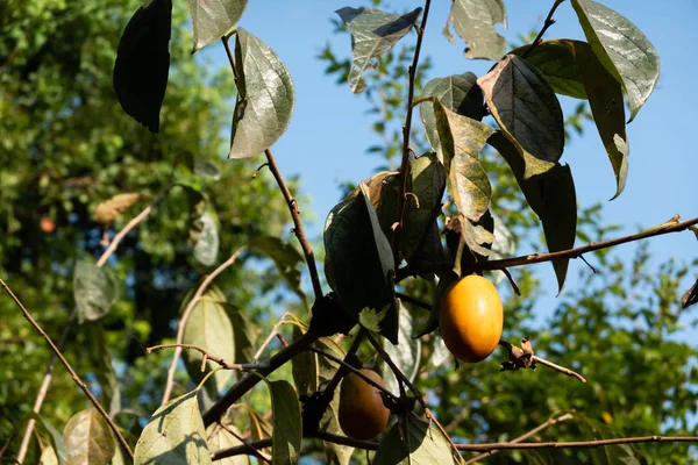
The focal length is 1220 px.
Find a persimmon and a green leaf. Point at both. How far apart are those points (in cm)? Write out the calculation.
Persimmon: at (471, 319), depth ≈ 72.2 cm
Green leaf: at (547, 201), depth ≈ 78.8 cm
Gap across the image ≈ 9.0 cm
Depth gap = 78.8 - 72.2 = 6.6 cm
Straight-line distance = √(gap across the image² + depth gap²) = √(9.0² + 6.6²) = 11.2 cm
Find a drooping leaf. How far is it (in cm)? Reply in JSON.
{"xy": [361, 262], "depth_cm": 73.1}
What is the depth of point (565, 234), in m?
0.789
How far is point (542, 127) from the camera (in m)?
0.738
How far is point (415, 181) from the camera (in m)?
0.789
